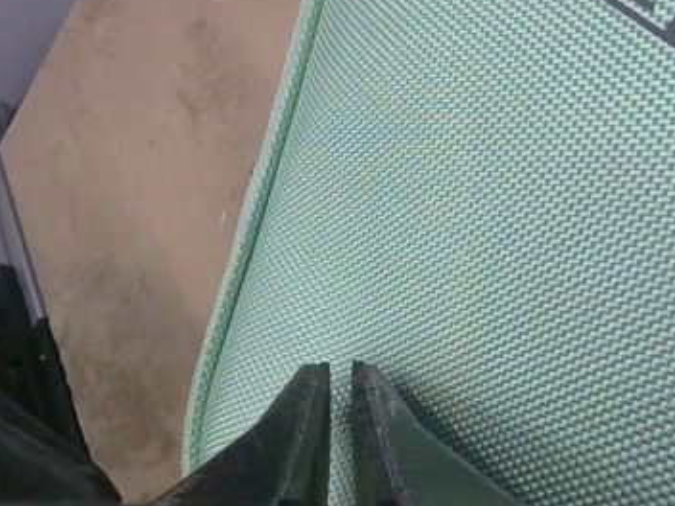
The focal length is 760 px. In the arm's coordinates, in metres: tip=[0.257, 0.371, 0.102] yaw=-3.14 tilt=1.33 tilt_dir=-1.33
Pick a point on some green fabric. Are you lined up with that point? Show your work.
Green fabric: at (647, 278)
Spot straight below the gripper: (342, 381)
Offset right in the picture ≈ 0.062 m
Offset up in the picture ≈ 0.006 m
Picture right, in the arm's axes = (cos(yaw), sin(yaw)) = (cos(-3.14), sin(-3.14)) = (-1.000, -0.002)
Picture up, in the arm's axes = (-sin(yaw), cos(yaw)) = (0.002, -1.000)
Move = offset right × picture right + offset up × picture up = 0.062 × (-1.000, -0.002) + 0.006 × (0.002, -1.000) = (-0.062, -0.006) m
Goal = tip + move = (0.257, 0.371) + (-0.062, -0.006) = (0.195, 0.365) m
Distance to move = √((-0.062)² + (-0.006)²) = 0.062 m
Lined up (within 0.02 m)? 0.062 ≥ 0.02, so no
